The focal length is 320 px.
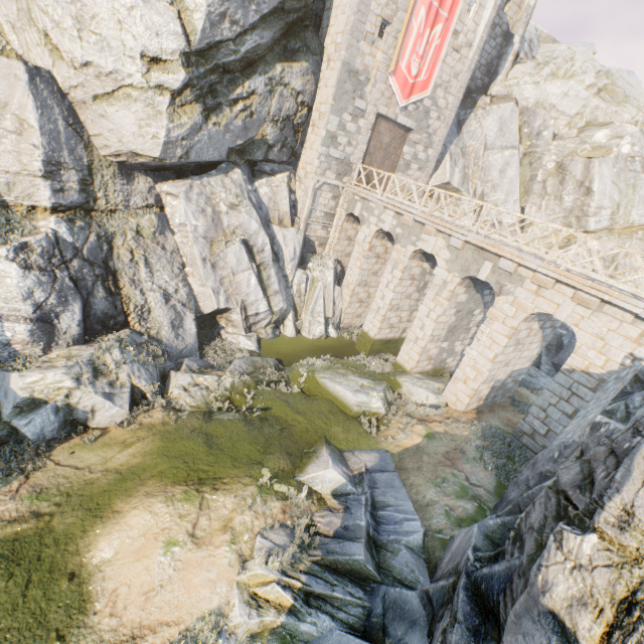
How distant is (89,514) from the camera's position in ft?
26.2

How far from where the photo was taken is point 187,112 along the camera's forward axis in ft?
43.9

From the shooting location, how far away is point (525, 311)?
1151 cm

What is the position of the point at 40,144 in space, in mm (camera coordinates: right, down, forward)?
(-9990, -6308, 11438)

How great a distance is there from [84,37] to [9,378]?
40.0 feet

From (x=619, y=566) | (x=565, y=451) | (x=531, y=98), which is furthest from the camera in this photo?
(x=531, y=98)

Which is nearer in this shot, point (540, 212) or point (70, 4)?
point (70, 4)

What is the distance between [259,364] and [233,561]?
843cm

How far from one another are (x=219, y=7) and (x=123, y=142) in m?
6.31

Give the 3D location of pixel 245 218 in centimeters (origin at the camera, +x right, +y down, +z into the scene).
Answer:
(-384, -514, 1605)

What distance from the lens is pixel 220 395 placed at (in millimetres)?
12156

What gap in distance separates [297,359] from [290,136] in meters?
12.3

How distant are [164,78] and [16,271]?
28.6ft

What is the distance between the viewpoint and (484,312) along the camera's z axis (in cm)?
1647

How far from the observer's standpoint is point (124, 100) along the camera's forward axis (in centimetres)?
1262

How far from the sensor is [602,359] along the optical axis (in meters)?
9.82

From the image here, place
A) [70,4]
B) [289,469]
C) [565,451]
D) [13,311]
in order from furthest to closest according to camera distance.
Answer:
[70,4] → [13,311] → [289,469] → [565,451]

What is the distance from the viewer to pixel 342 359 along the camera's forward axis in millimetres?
16984

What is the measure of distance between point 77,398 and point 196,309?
651 centimetres

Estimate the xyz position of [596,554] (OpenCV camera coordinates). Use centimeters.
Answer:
(283, 240, 332)

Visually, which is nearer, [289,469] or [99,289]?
[289,469]

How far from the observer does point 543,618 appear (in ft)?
11.5
